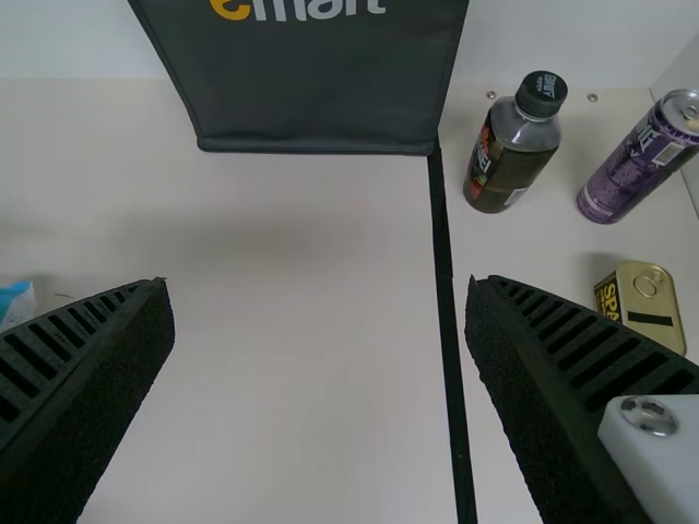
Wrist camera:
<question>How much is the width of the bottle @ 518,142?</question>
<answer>Around 7.1 cm</answer>
